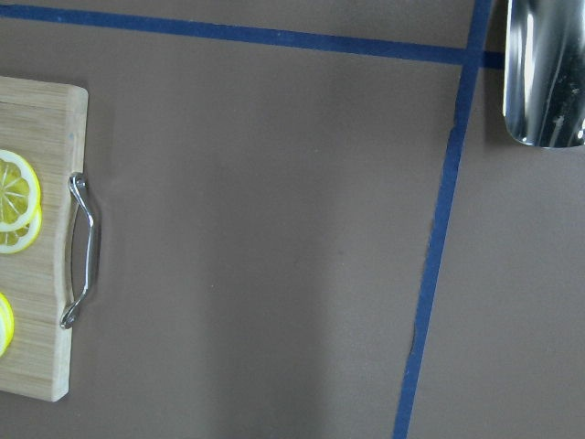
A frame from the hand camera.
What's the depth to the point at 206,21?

In this image, the depth of the point at 206,21 is roughly 28.9 cm.

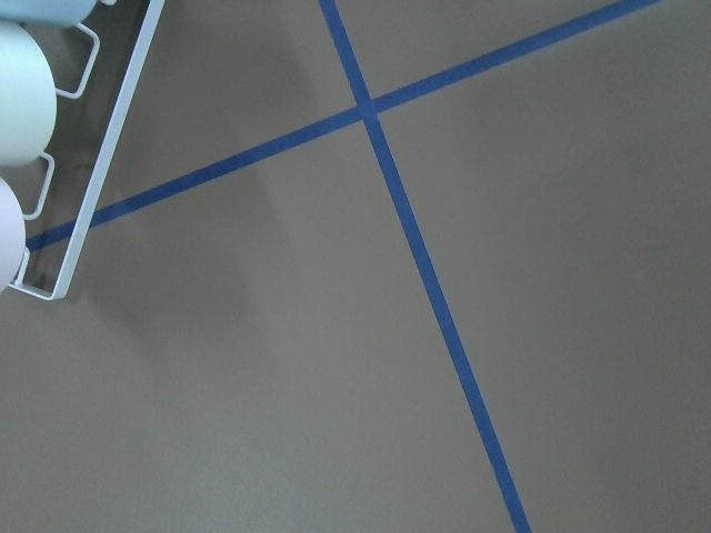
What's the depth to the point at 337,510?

In this image, the depth of the point at 337,510 is roughly 35.8 cm.

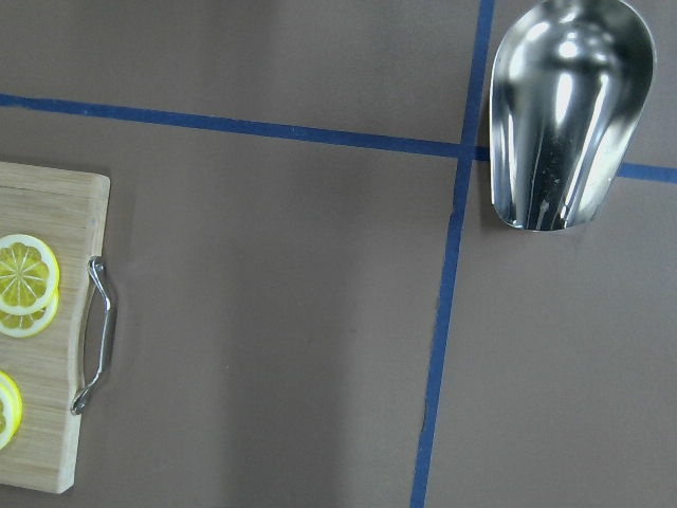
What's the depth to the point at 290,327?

In this image, the depth of the point at 290,327 is roughly 35.9 cm.

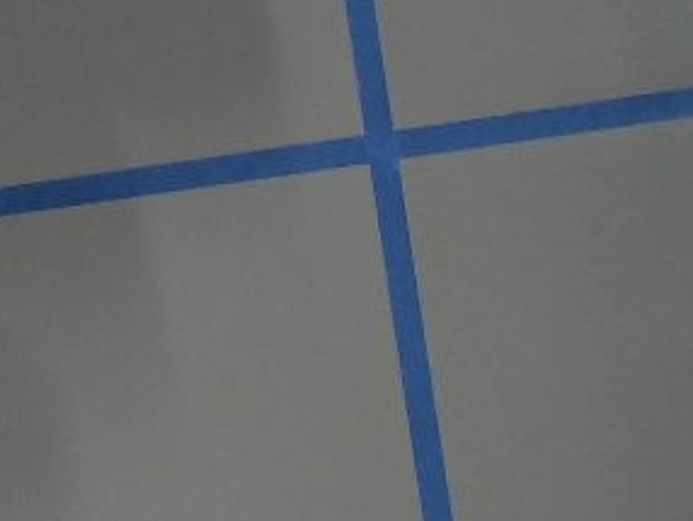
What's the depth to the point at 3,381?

In this image, the depth of the point at 3,381 is roughly 37.4 cm.

